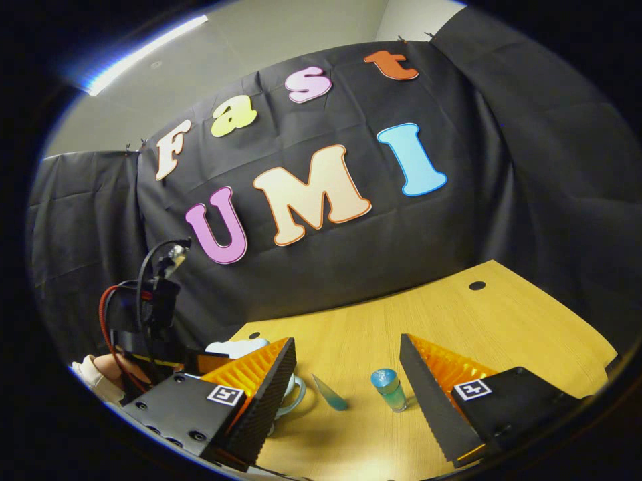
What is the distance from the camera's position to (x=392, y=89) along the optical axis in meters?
0.601

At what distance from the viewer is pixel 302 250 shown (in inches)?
30.67

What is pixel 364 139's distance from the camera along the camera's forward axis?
665 mm

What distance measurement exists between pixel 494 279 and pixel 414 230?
339 millimetres

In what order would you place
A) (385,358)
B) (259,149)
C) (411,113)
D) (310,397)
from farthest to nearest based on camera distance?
(259,149) > (411,113) > (385,358) > (310,397)

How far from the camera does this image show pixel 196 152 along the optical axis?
803 mm

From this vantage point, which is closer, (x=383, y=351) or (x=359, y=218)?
(x=383, y=351)

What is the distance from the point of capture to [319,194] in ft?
2.393

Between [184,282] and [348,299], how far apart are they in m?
0.845

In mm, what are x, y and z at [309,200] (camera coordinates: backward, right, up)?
(-741, -42, 158)

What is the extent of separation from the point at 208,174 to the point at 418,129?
0.863 meters

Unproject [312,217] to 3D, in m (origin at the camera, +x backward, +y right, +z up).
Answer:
(-0.749, -0.030, 0.091)

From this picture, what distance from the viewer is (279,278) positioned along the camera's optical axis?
2.714 ft

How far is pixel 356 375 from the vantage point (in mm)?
408

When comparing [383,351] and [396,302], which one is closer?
[383,351]

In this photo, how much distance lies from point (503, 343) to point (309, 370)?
490mm

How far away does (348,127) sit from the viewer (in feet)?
2.196

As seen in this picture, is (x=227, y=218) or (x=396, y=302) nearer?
(x=396, y=302)

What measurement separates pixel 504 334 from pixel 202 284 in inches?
46.06

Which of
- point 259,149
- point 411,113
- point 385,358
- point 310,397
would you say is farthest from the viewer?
point 259,149

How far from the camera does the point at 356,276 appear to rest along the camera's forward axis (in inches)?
29.85

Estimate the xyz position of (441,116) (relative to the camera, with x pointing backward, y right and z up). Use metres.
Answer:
(-0.581, 0.427, 0.537)

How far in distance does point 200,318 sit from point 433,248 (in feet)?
3.907
